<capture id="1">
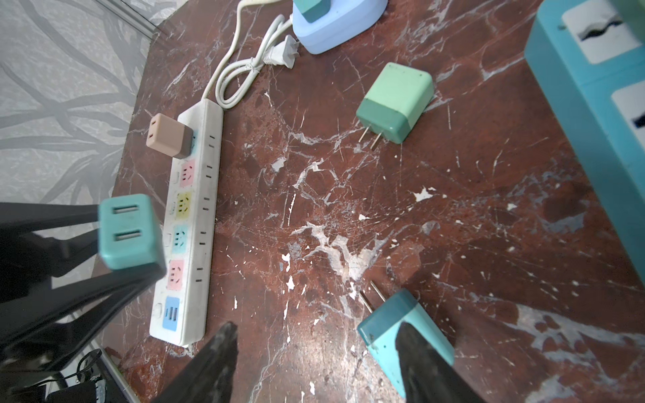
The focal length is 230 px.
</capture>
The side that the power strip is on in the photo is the left.
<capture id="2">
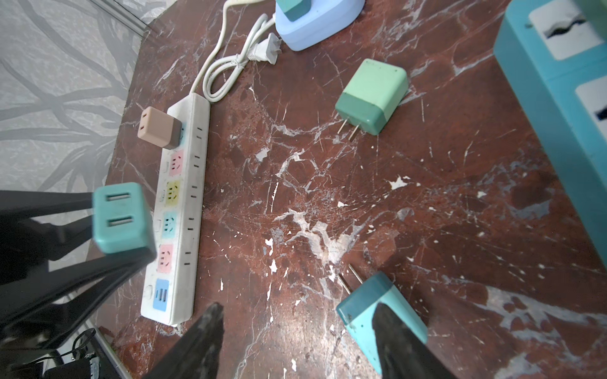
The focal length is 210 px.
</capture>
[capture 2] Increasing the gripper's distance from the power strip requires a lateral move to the right.
